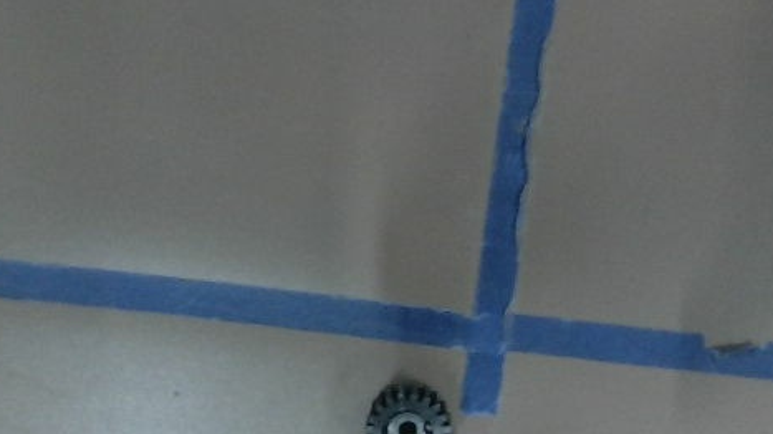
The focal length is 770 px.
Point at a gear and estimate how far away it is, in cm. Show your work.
Pixel: (409, 423)
Opposite edges: (366, 426), (451, 426)
Size in pixels = 451 − 366 = 85 px
Real size ≈ 2.2 cm
Depth = focal length × real size ÷ size in pixels = 770 × 2.2 ÷ 85 = 19.9 cm
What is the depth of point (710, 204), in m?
0.195
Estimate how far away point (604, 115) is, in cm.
19.2
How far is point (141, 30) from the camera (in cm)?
19.2
